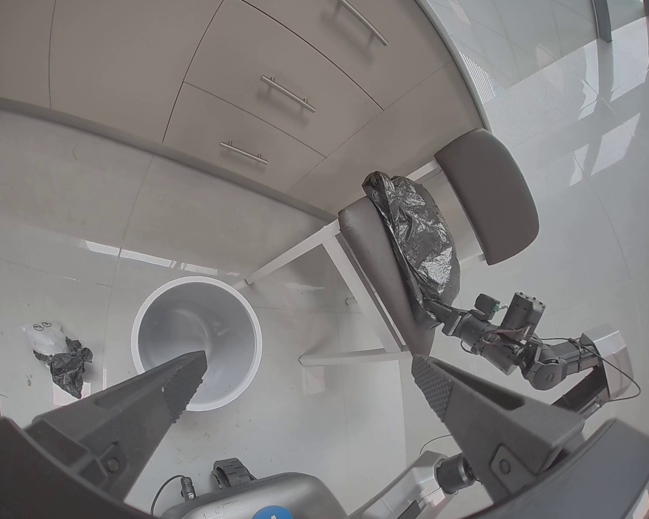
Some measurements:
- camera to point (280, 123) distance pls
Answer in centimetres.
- around 51.1 cm
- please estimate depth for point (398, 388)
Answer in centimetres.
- around 109.3 cm
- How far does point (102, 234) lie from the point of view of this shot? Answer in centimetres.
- around 40.9 cm
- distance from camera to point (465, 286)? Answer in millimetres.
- around 978 mm
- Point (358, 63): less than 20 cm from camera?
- no
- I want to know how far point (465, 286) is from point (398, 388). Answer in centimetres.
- around 64.0 cm
